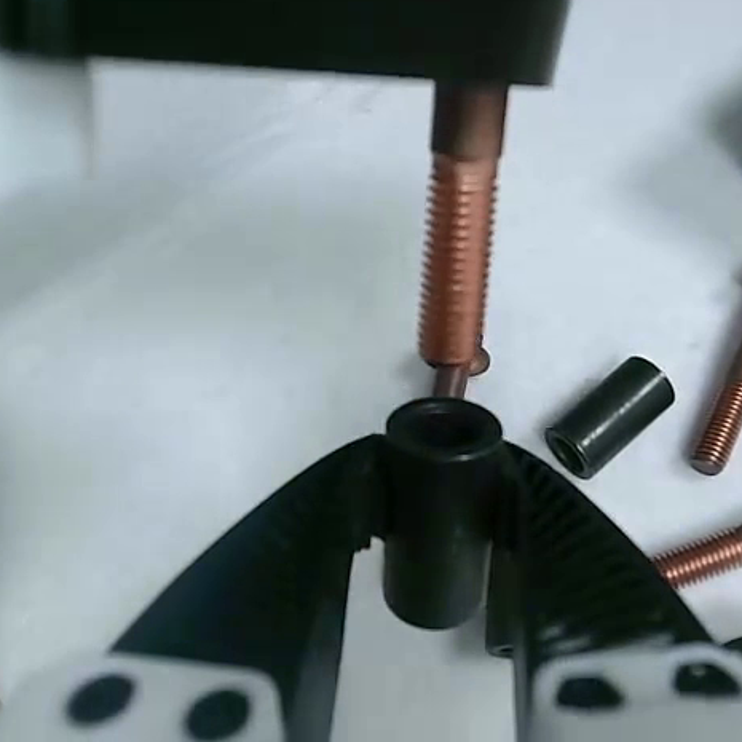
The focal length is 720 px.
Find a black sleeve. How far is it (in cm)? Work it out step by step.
Position in the image: (442, 511)
Endpoints: (440, 630), (449, 398)
Apparent size = sqrt((449 - 440)^2 + (630 - 398)^2) = 232 px
Physical size ≈ 3.9 cm
Depth = focal length * physical size / apparent size = 720 * 3.9 / 232 = 12.1 cm
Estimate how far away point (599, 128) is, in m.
0.277
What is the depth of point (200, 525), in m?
0.198
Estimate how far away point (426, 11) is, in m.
0.083
